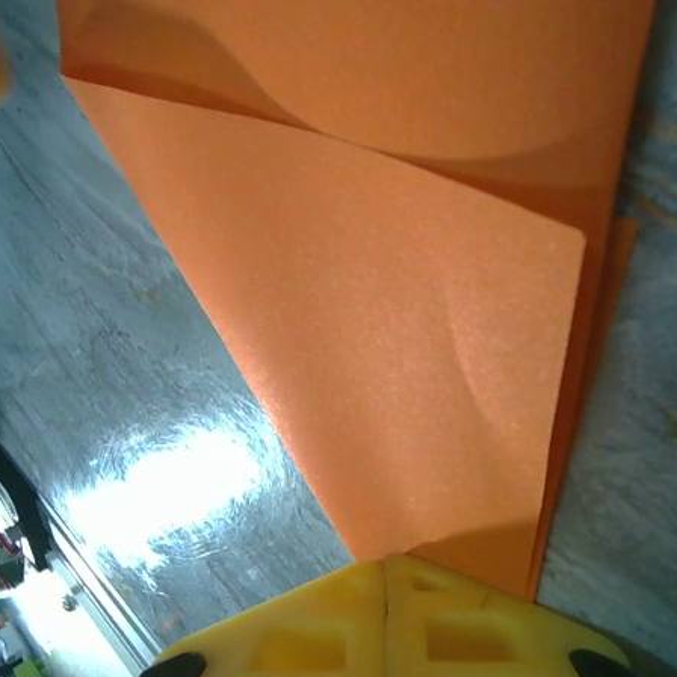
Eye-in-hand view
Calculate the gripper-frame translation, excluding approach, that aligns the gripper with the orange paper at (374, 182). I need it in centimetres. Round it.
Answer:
0 cm left and 6 cm up
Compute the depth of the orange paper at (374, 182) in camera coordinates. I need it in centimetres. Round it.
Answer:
6 cm
